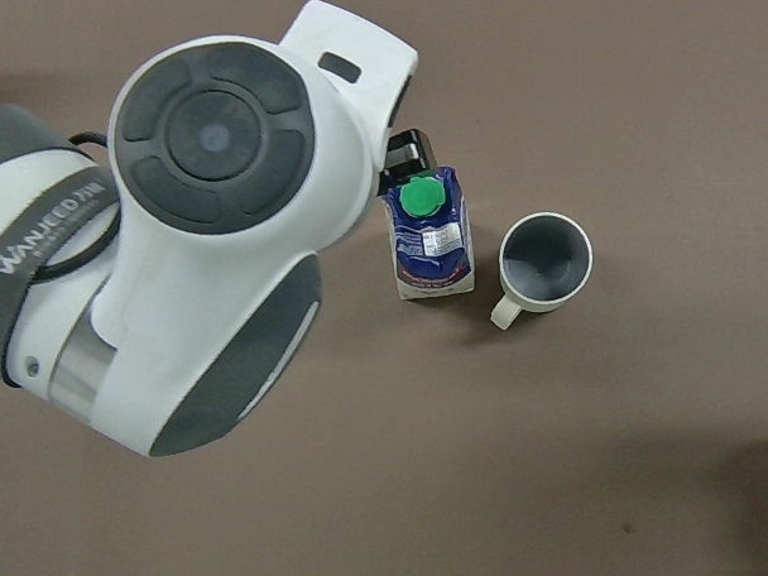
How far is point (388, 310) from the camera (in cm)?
85.4
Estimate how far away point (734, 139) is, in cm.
87.8
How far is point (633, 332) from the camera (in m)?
0.850
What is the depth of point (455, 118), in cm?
88.0
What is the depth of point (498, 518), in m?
0.838
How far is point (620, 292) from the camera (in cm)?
85.7
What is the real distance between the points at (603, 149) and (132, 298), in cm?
63.5
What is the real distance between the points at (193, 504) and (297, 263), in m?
0.561
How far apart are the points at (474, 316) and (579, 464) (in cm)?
17.7
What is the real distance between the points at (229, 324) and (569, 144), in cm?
60.1
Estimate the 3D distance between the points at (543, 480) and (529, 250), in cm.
22.5
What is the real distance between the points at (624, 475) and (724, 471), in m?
0.097
